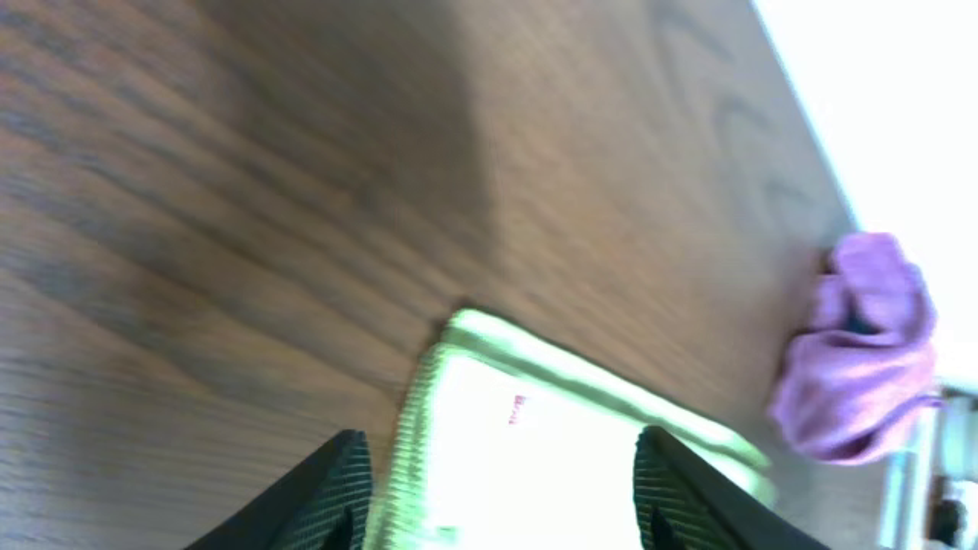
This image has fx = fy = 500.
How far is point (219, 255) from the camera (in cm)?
13.6
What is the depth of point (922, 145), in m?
0.477
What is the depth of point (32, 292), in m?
0.111
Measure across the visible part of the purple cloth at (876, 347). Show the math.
Physical size ≈ 21.6 cm
Endpoints: (824, 460), (914, 266)
Apparent size = √((914 − 824)² + (460 − 266)²) = 214 px
